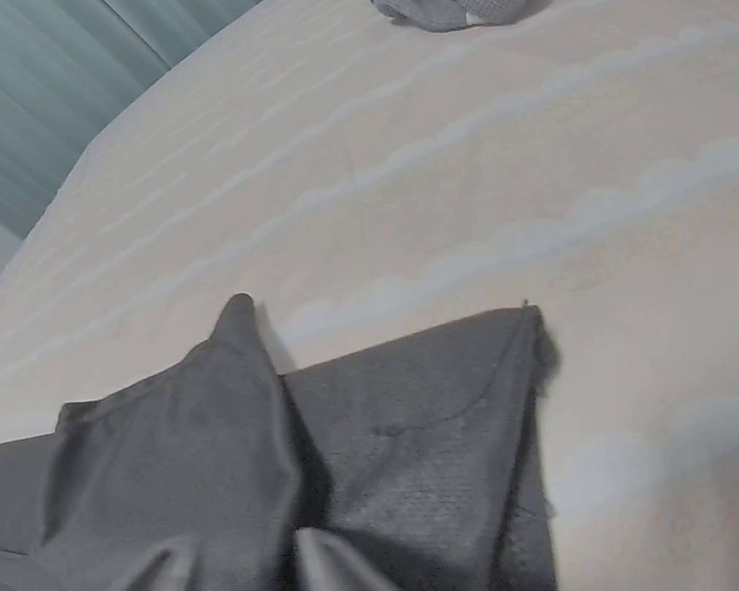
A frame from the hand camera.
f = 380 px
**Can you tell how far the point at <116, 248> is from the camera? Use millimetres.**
307 mm

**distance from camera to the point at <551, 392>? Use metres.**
0.105 m

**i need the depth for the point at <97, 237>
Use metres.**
0.361 m

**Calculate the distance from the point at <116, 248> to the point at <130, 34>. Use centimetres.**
144.0 cm

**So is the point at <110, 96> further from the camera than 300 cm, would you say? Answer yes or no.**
no

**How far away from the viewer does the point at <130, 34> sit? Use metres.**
1.135 m

